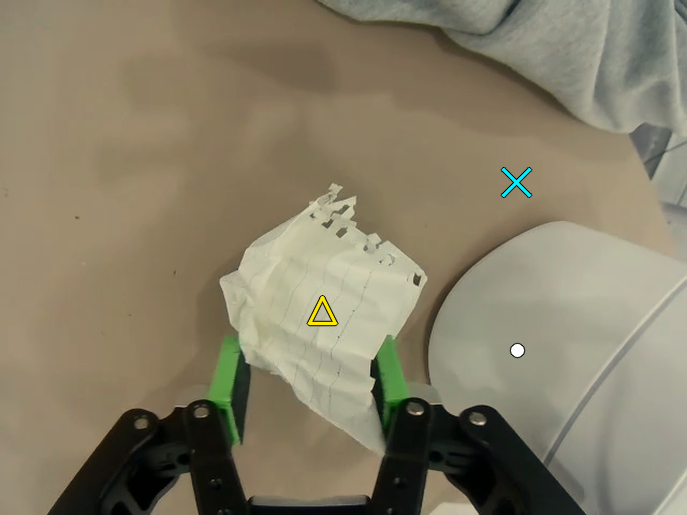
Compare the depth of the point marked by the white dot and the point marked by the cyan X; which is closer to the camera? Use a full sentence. Looking at the point marked by the white dot and the point marked by the cyan X, what sits nearer the lens is the point marked by the white dot.
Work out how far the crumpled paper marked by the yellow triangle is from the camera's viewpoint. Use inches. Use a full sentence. The range from the camera to the crumpled paper marked by the yellow triangle is 4.9 in.
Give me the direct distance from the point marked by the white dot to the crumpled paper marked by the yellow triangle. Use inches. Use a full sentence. From the point marked by the white dot to the crumpled paper marked by the yellow triangle it is 3.0 in.
